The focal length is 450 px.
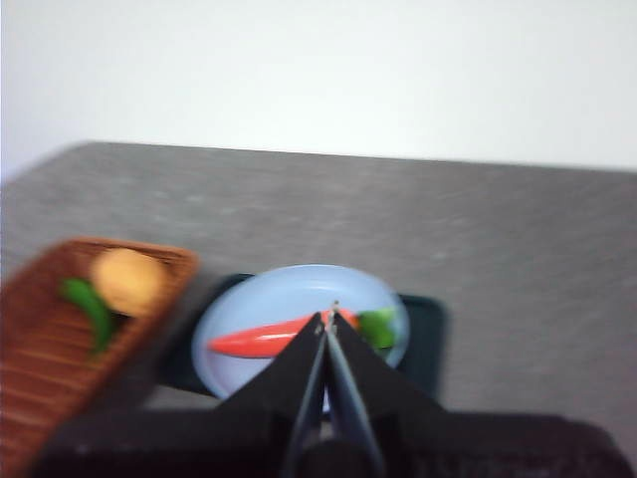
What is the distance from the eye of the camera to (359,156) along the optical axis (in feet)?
2.642

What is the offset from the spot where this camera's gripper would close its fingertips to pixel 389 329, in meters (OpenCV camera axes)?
(0.056, 0.052, 0.279)

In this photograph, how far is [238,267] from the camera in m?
0.565

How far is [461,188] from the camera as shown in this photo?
68.7cm

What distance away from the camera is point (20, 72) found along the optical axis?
90.7 cm

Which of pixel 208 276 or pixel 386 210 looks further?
pixel 386 210

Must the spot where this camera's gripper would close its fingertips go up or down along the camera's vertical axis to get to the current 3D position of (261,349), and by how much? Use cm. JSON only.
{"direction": "down", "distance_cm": 7.5}

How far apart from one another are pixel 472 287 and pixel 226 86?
22.16 inches

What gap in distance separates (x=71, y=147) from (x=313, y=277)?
0.718m

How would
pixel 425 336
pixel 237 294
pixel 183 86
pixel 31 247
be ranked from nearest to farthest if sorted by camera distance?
pixel 425 336 < pixel 237 294 < pixel 31 247 < pixel 183 86

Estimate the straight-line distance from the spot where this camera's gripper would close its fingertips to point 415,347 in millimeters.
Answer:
331

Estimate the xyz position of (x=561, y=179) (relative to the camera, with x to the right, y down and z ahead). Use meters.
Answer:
(0.357, -0.088, 0.684)

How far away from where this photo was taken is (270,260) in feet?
1.879

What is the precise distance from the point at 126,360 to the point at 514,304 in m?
0.389

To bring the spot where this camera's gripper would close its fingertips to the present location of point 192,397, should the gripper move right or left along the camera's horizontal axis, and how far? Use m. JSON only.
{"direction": "left", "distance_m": 0.122}

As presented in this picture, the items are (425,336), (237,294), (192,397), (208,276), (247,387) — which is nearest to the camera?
(247,387)

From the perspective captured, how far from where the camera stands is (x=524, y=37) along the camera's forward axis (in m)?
0.633

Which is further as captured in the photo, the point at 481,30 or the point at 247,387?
the point at 481,30

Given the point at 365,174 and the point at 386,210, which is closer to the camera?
the point at 386,210

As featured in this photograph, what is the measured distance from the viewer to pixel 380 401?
8.2 cm

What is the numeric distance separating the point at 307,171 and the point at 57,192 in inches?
16.91

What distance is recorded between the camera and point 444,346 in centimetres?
43.6

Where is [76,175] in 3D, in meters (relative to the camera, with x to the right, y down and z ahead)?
(-0.456, -0.113, 0.823)

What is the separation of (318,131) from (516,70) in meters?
0.331

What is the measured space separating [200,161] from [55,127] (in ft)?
1.235

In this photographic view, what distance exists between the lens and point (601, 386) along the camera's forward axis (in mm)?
388

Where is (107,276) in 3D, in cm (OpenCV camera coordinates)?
(-22.0, 3.9, 45.4)
